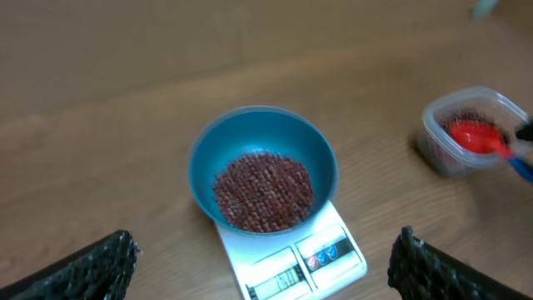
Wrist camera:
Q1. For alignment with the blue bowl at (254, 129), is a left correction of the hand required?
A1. yep

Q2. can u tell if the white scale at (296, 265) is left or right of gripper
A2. Pretty sure it's right.

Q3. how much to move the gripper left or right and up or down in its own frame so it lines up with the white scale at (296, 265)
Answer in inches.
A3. Move the gripper 1 inch right and 8 inches down.

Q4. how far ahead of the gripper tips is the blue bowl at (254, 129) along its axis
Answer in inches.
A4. 11 inches.

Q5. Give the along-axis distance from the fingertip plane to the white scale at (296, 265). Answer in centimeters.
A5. Estimated 16 centimeters.

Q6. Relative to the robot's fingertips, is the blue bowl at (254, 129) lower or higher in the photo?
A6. The blue bowl at (254, 129) is higher in the photo.

